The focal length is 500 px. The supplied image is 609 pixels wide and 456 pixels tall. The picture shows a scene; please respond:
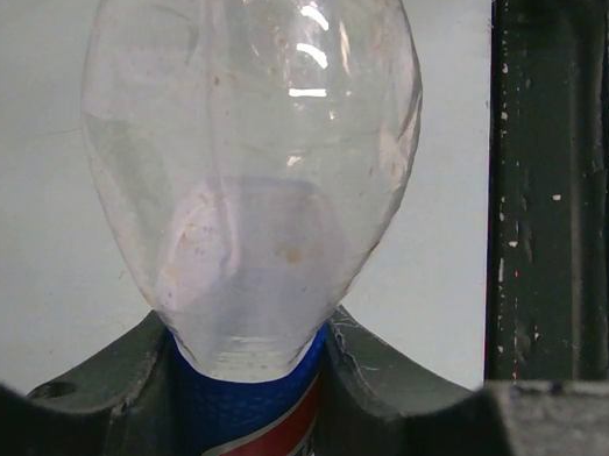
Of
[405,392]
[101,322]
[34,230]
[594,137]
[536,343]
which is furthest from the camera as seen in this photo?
[34,230]

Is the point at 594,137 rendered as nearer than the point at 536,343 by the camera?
No

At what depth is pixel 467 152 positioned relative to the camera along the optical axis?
1.089 ft

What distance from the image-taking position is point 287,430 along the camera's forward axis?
0.10 m

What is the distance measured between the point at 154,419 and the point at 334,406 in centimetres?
2.8

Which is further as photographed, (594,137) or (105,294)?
(105,294)

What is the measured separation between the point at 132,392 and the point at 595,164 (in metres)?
0.32

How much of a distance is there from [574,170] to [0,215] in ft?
1.34

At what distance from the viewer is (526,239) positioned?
0.31 metres

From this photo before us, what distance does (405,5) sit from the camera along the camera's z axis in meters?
0.36

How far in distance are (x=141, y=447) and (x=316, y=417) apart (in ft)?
0.17

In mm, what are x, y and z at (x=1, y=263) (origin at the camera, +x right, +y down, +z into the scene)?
(-233, 27, 365)

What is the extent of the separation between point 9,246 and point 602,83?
42.6 cm

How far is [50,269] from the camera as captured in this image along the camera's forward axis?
0.36 m

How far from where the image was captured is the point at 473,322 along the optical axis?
30.7 centimetres

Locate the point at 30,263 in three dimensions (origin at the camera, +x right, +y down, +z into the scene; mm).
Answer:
(-207, 27, 361)

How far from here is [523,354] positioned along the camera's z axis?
0.30 m

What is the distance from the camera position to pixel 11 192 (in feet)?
1.24

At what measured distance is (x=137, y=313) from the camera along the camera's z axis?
34.0 centimetres

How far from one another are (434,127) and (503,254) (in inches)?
3.67

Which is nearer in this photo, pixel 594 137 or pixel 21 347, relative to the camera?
pixel 594 137

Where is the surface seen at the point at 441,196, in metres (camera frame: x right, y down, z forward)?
(0.087, -0.020, 0.328)

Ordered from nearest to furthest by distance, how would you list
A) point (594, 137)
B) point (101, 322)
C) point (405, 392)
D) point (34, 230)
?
point (405, 392)
point (594, 137)
point (101, 322)
point (34, 230)
